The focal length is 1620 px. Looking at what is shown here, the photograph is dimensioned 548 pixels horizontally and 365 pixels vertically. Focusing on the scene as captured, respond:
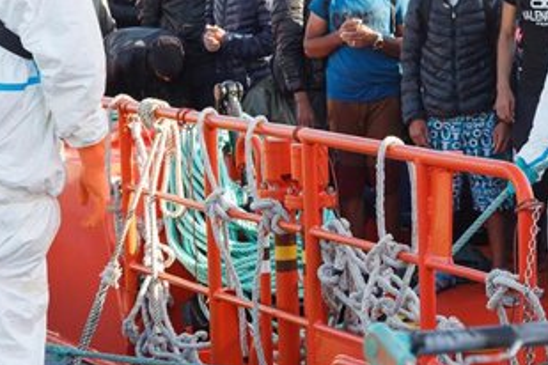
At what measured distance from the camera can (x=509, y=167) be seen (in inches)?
188

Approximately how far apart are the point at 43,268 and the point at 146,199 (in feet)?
4.51

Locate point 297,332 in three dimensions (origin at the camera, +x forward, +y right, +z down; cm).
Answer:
(592, 8, 54)

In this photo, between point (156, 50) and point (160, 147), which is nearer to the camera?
point (160, 147)

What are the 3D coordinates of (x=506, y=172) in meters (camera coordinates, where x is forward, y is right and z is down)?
(4.76, 0.69, -0.03)

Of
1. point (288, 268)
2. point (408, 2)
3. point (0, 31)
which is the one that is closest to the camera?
point (0, 31)

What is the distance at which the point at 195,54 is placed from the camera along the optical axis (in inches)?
327

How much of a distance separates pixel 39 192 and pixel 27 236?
0.14 m

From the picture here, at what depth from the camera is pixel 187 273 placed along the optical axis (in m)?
6.71

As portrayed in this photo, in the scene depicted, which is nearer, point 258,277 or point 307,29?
point 258,277

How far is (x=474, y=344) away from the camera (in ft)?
9.69

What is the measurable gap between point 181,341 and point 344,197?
4.42 feet

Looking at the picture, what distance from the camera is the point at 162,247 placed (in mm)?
6451

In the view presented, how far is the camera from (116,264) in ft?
21.2

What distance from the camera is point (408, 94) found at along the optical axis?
711 centimetres

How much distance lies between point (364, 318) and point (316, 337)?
1.33 feet

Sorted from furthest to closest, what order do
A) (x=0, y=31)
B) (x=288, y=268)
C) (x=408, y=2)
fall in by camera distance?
(x=408, y=2)
(x=288, y=268)
(x=0, y=31)

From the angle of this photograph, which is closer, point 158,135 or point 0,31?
point 0,31

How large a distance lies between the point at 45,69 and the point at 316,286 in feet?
4.56

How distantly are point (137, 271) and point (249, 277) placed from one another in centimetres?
57

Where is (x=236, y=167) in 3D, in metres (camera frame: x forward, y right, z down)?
(6.28, -0.14, -0.06)

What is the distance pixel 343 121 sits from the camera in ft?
24.5

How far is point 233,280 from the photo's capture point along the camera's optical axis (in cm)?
602
